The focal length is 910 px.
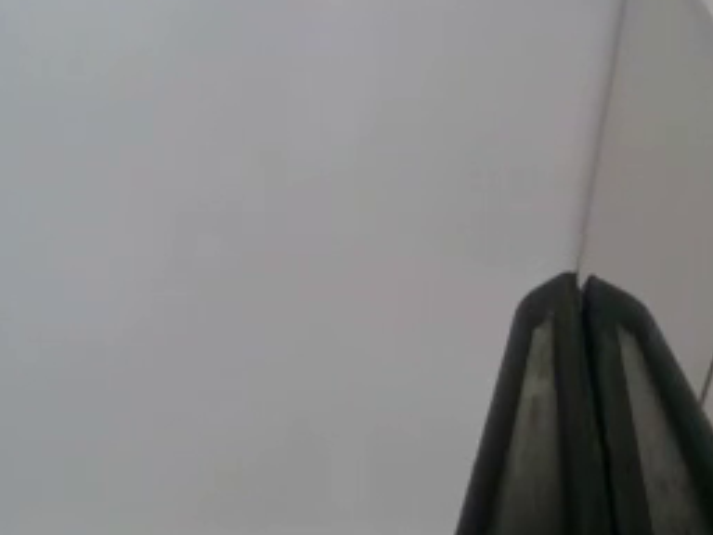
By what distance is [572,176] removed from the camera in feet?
2.346

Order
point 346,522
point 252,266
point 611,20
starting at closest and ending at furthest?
point 611,20, point 252,266, point 346,522

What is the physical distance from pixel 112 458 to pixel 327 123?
42.4 centimetres

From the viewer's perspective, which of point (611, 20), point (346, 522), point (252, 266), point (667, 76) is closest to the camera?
point (667, 76)

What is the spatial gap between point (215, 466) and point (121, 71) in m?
0.407

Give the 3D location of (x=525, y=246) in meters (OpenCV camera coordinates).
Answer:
(0.141, -0.017, 0.757)

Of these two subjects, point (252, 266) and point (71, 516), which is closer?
point (252, 266)

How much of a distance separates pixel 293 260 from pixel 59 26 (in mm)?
240

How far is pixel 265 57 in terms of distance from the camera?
69.4cm

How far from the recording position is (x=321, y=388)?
86.3cm

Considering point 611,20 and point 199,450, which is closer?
point 611,20

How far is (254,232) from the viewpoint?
772 millimetres

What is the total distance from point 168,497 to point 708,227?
2.318ft

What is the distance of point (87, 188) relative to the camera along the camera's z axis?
0.762 m

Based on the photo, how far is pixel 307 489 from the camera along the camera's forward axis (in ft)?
3.097

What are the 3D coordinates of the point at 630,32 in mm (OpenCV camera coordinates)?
(180, -155, 594)

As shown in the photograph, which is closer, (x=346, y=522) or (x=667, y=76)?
(x=667, y=76)

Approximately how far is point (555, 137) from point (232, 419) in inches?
16.20

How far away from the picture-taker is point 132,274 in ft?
2.635

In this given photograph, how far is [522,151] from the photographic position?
709 millimetres

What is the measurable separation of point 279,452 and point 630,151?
496 mm

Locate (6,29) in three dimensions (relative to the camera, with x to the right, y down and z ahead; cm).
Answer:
(-23.8, -16.3, 69.7)

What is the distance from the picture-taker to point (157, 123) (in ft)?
2.388
